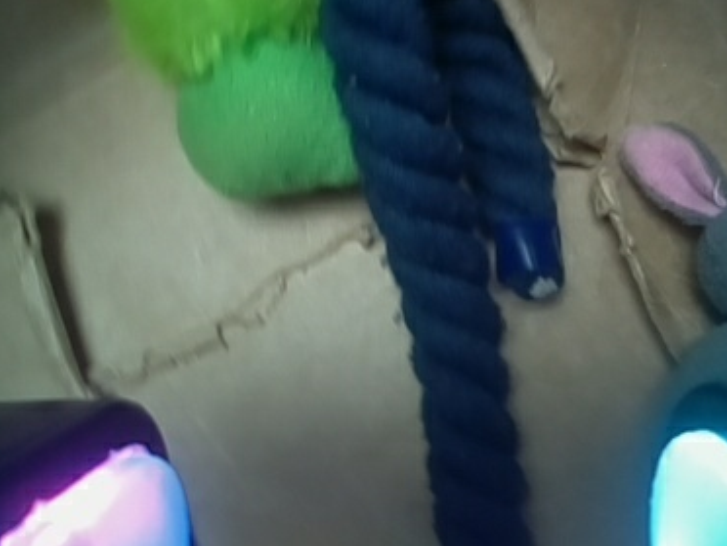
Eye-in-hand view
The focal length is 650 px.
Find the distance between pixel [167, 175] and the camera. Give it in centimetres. 13.8 centimeters
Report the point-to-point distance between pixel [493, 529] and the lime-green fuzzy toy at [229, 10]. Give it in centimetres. 9.9 centimeters
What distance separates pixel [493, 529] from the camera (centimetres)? 11.6 centimeters
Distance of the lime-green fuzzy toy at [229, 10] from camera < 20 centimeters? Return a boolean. true
